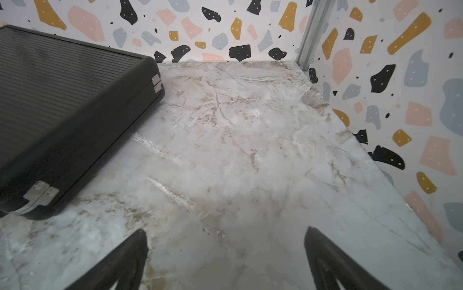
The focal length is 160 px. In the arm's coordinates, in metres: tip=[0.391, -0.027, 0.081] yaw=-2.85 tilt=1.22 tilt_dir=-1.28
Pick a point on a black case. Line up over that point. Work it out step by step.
Black case: pixel (63, 100)
Going straight down, the gripper lands at: (226, 261)
Gap right in the picture ≈ -0.173 m
Gap up in the picture ≈ 0.115 m
Picture right, in the arm's axes = (cos(yaw), sin(yaw)) = (cos(-2.85), sin(-2.85)) = (-0.958, -0.287)
Picture up, in the arm's axes = (-sin(yaw), cos(yaw)) = (0.287, -0.958)
Move = gap right × picture right + gap up × picture up = -0.173 × (-0.958, -0.287) + 0.115 × (0.287, -0.958) = (0.199, -0.061) m
Target = tip + move = (0.391, -0.027) + (0.199, -0.061) = (0.590, -0.088) m
Length of the move = √(0.199² + (-0.061)²) = 0.208 m
Lined up before moving (within 0.02 m)? 0.208 ≥ 0.02, so no
